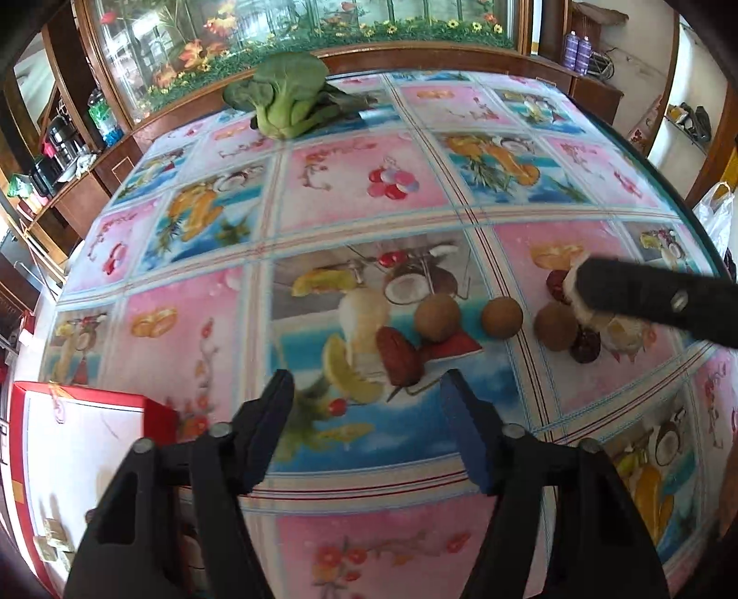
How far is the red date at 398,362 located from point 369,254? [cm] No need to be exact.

7 cm

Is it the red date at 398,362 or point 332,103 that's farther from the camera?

point 332,103

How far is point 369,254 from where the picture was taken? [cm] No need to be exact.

16 cm

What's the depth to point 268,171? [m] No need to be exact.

0.23 m

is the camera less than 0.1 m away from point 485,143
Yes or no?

no

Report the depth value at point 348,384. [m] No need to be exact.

0.13 m

